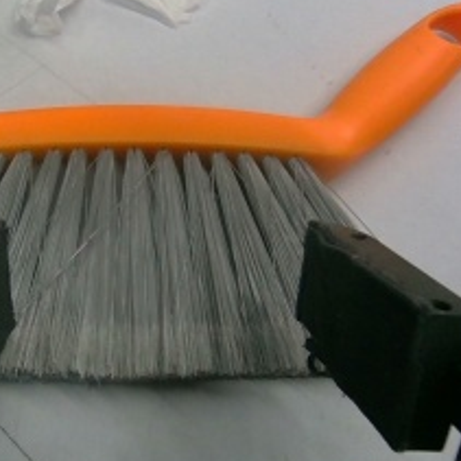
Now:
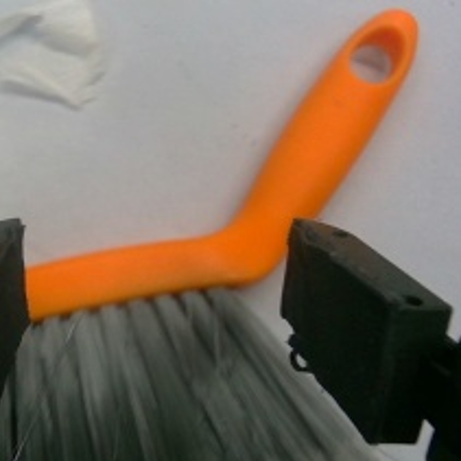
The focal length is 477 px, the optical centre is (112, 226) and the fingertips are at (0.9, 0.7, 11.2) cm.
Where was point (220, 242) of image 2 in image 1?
[308, 127]
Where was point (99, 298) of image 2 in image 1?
[181, 142]
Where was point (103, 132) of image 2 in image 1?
[194, 47]
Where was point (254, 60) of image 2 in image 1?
[336, 25]
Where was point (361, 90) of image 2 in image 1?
[440, 45]
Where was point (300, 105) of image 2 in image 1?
[381, 51]
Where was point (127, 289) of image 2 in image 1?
[209, 141]
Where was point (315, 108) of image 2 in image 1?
[397, 50]
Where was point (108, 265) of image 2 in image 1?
[195, 117]
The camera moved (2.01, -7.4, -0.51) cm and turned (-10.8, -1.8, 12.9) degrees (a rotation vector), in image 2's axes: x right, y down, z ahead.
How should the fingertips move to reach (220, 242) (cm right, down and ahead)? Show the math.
Same point in image 1: (308, 127)
Lens distortion: small
With the camera's turn undone = (308, 127) rotated by (10.8, 1.8, -12.9) degrees = (300, -21)
Parallax in y = -21 − 242 = -263 px
Pixels from centre = -21 − 226 = -247 px
Depth = (focal length × move down − pixels from centre × move ahead) / parallax = (477 × (-7.4) − (-247) × (-0.51)) / (-263) = (-3529.8 − 125.97) / (-263) = -3655.77 / (-263) = 13.9 cm
Right of the camera = (x − centre x) × depth / focal length = (220 − 112) × 13.9 / 477 = 3.1 cm
Down from the camera = (y − centre y) × depth / focal length = (242 − 226) × 13.9 / 477 = 0.5 cm
From the fingertips = (right, down, depth) − fingertips = (3.1, 0.5, 13.9) − (0.9, 0.7, 11.2) = (2.2, -0.2, 2.7) cm
Would closing now pinch that exact spot? no
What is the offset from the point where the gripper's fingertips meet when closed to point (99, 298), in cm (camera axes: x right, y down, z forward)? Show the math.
Same point in image 1: (181, 142)
Lens distortion: small
With the camera's turn undone = (181, 142) rotated by (10.8, 1.8, -12.9) degrees = (168, 29)
Parallax in y = 29 − 298 = -269 px
Pixels from centre = 29 − 226 = -197 px
Depth = (focal length × move down − pixels from centre × move ahead) / parallax = (477 × (-7.4) − (-197) × (-0.51)) / (-269) = (-3529.8 − 100.47) / (-269) = -3630.27 / (-269) = 13.5 cm
Right of the camera = (x − centre x) × depth / focal length = (99 − 112) × 13.5 / 477 = -0.4 cm
Down from the camera = (y − centre y) × depth / focal length = (298 − 226) × 13.5 / 477 = 2.0 cm
From the fingertips = (right, down, depth) − fingertips = (-0.4, 2.0, 13.5) − (0.9, 0.7, 11.2) = (-1.3, 1.3, 2.3) cm
Would closing now pinch that exact spot? no
